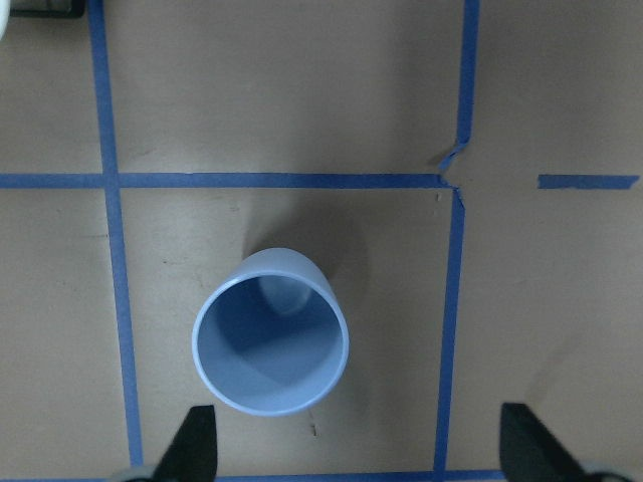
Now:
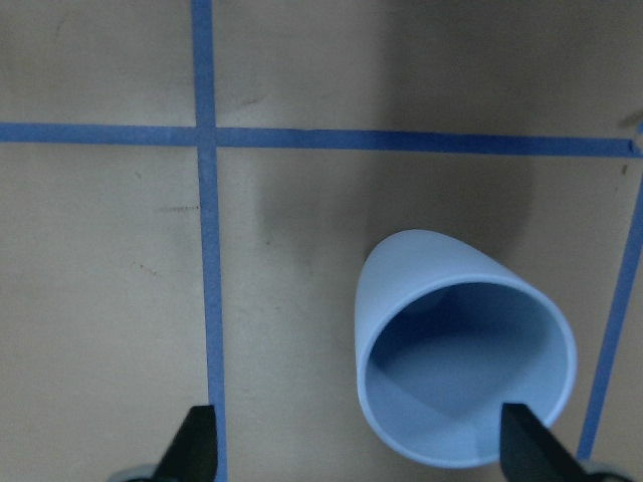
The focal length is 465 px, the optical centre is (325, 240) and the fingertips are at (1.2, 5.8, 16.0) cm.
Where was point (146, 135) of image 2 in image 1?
[64, 180]
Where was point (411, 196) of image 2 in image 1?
[273, 222]
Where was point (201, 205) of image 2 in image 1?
[109, 233]
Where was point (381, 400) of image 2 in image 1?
[225, 371]
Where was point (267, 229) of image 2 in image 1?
[163, 251]
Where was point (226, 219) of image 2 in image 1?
[130, 244]
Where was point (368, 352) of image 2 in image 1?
[197, 328]
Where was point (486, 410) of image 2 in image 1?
[308, 378]
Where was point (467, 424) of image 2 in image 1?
[292, 388]
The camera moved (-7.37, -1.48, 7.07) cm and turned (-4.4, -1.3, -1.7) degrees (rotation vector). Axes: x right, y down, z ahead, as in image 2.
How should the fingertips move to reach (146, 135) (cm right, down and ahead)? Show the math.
Match in image 1: (64, 180)
Lens distortion: small
Without the rotation = (64, 180) rotated by (4.4, 1.3, 1.7) degrees = (77, 137)
Parallax in x = 77 - 146 = -69 px
Pixels from centre = 77 - 325 = -248 px
Depth = (focal length · move right - pixels from centre · move ahead) / parallax = (465 · (-7.37) - (-248) · 7.07) / (-69) = (-3427.05 - (-1753.36)) / (-69) = -1673.69 / (-69) = 24.3 cm
Right of the camera = (x - centre x) · depth / focal length = (146 - 325) · 24.3 / 465 = -9.4 cm
Down from the camera = (y - centre y) · depth / focal length = (135 - 240) · 24.3 / 465 = -5.5 cm
From the fingertips = (right, down, depth) - fingertips = (-9.4, -5.5, 24.3) - (1.2, 5.8, 16.0) = (-10.6, -11.3, 8.3) cm
Would the fingertips close on that exact spot? no
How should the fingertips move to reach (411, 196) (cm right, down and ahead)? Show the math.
Match in image 1: (273, 222)
Lens distortion: small
Without the rotation = (273, 222) rotated by (4.4, 1.3, 1.7) degrees = (284, 185)
Parallax in x = 284 - 411 = -127 px
Pixels from centre = 284 - 325 = -41 px
Depth = (focal length · move right - pixels from centre · move ahead) / parallax = (465 · (-7.37) - (-41) · 7.07) / (-127) = (-3427.05 - (-289.87)) / (-127) = -3137.18 / (-127) = 24.7 cm
Right of the camera = (x - centre x) · depth / focal length = (411 - 325) · 24.7 / 465 = 4.6 cm
Down from the camera = (y - centre y) · depth / focal length = (196 - 240) · 24.7 / 465 = -2.3 cm
From the fingertips = (right, down, depth) - fingertips = (4.6, -2.3, 24.7) - (1.2, 5.8, 16.0) = (3.4, -8.1, 8.7) cm
Would the fingertips close on that exact spot? no
